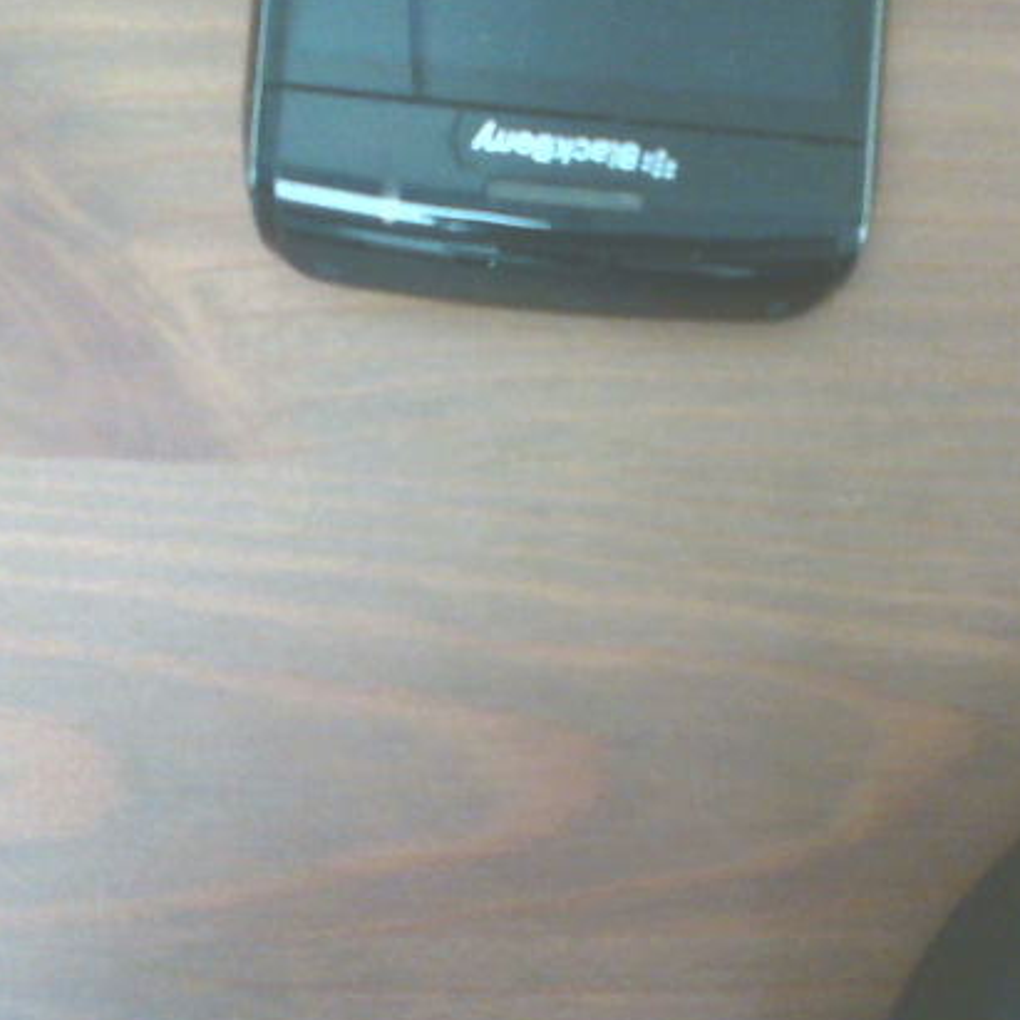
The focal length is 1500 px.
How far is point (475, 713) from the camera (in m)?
0.146
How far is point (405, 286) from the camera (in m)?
0.143
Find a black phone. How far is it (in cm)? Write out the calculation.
Pixel: (572, 88)
Opposite edges: (250, 66), (879, 103)
Apparent size = sqrt((879 - 250)^2 + (103 - 66)^2) = 630 px
Actual size ≈ 5.9 cm
Distance from the camera = focal length * actual size / apparent size = 1500 * 5.9 / 630 = 14.0 cm
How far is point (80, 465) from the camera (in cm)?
14.4
